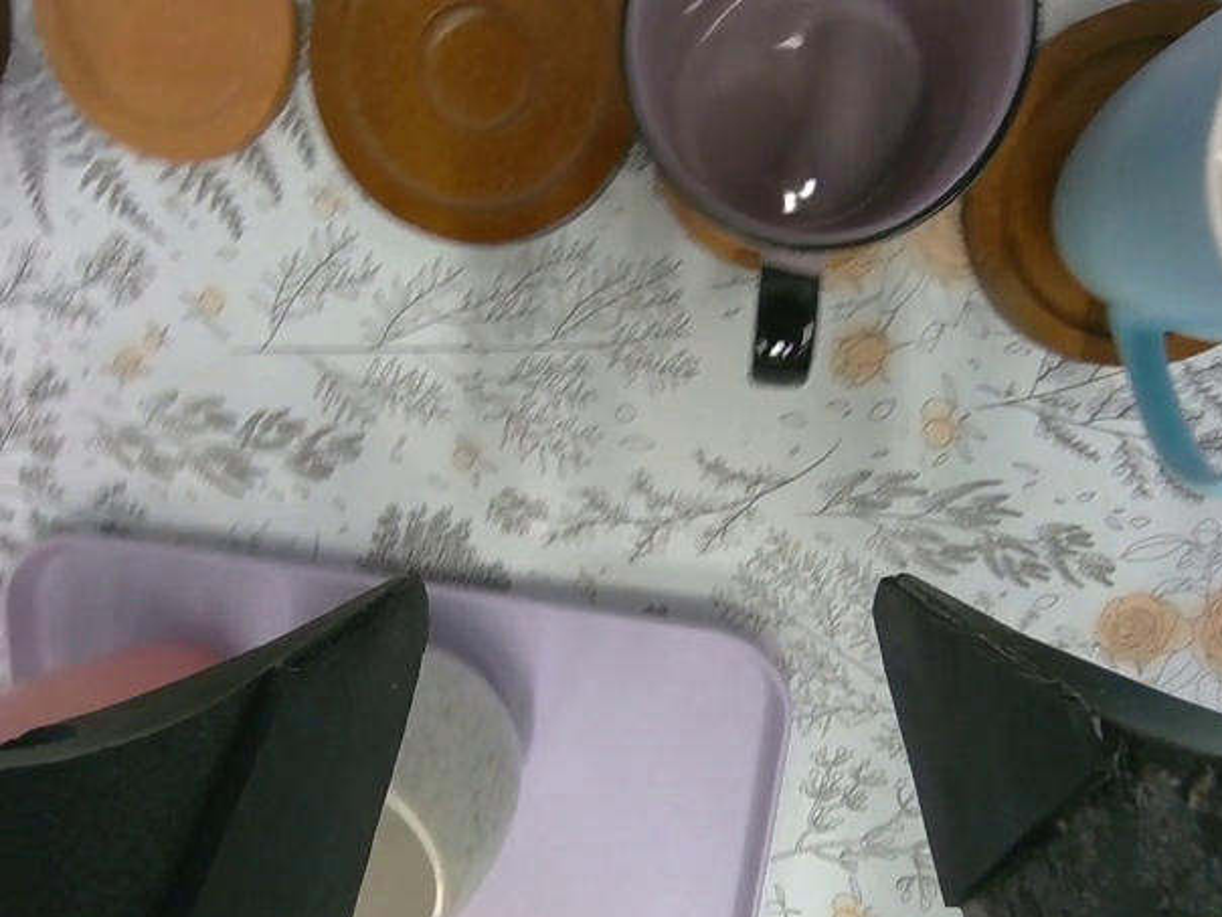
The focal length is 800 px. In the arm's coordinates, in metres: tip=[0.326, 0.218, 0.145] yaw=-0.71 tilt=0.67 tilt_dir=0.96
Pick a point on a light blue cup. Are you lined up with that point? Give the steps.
Light blue cup: at (1176, 193)
Where the gripper would land if lowered straight down: (687, 468)
Gap right in the image ~ 0.106 m
Gap up in the image ~ 0.076 m
Image right, in the arm's axes = (cos(yaw), sin(yaw)) = (cos(-0.71), sin(-0.71)) = (0.758, -0.652)
Image up, in the arm's axes = (-sin(yaw), cos(yaw)) = (0.652, 0.758)
Move = gap right * image right + gap up * image up = 0.106 * (0.758, -0.652) + 0.076 * (0.652, 0.758) = (0.130, -0.012) m
Target = tip + move = (0.326, 0.218) + (0.130, -0.012) = (0.456, 0.206) m
Length of the move = sqrt(0.130**2 + (-0.012)**2) = 0.131 m
Lined up (within 0.02 m)? 0.131 >= 0.02, so no
